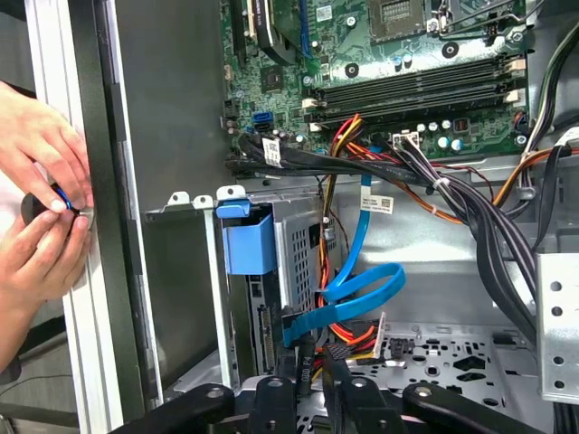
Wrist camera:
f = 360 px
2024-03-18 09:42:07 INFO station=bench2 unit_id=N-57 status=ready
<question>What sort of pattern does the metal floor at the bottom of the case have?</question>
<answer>It is dotted with cut-out holes and slots of various shapes.</answer>
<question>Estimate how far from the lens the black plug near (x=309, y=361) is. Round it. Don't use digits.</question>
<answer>Fifteen centimetres</answer>
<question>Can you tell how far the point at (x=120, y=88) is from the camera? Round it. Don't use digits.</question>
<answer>Twenty centimetres</answer>
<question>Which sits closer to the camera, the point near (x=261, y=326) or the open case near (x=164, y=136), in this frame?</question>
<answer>The point near (x=261, y=326)</answer>
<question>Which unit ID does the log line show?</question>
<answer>N-57</answer>
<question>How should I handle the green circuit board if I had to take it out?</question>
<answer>By its edges, with power off</answer>
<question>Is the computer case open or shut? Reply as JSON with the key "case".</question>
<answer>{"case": "open"}</answer>
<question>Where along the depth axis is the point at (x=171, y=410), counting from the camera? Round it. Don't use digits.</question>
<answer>Ten centimetres</answer>
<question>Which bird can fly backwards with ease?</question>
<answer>The hummingbird</answer>
